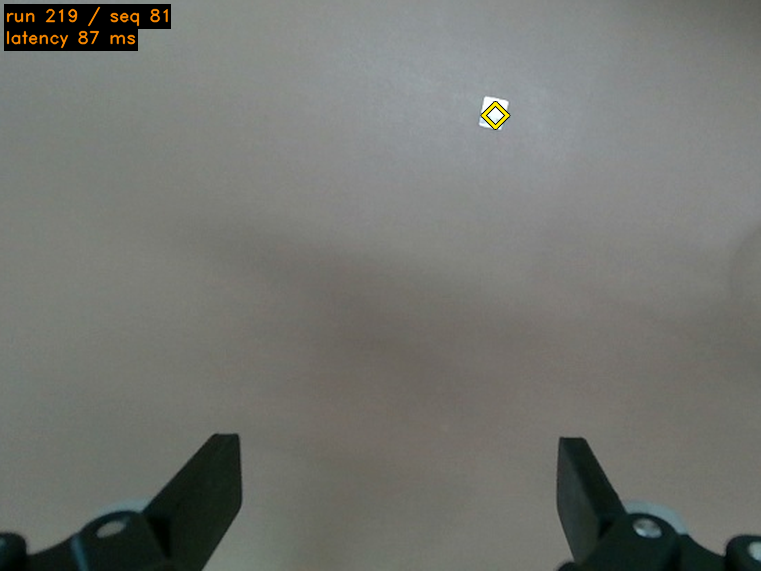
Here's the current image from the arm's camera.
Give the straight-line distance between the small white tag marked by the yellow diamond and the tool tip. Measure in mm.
445 mm, roughly.
